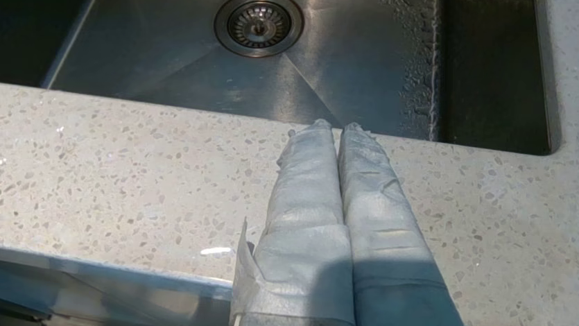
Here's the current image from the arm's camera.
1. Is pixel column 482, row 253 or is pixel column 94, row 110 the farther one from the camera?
Pixel column 94, row 110
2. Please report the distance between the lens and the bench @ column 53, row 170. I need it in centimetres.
24.6 centimeters
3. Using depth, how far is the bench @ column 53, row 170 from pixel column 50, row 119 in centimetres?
3.5 centimeters
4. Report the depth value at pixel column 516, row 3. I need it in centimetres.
34.5 centimeters
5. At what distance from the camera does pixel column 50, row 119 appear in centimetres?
26.1 centimeters
